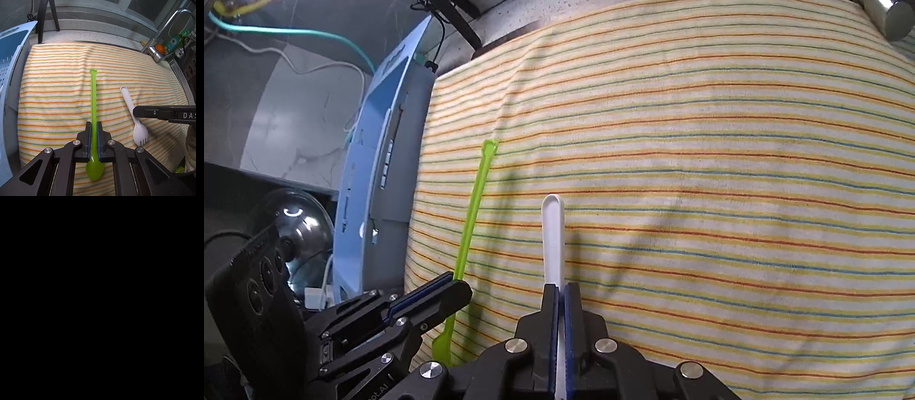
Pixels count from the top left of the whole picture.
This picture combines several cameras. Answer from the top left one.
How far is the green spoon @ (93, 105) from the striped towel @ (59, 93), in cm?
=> 5.9
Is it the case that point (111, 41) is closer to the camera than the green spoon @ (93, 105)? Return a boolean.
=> false
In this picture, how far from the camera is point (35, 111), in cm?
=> 11.7
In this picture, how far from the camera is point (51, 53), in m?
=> 0.167
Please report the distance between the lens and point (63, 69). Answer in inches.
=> 6.3
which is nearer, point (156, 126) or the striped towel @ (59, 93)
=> striped towel @ (59, 93)
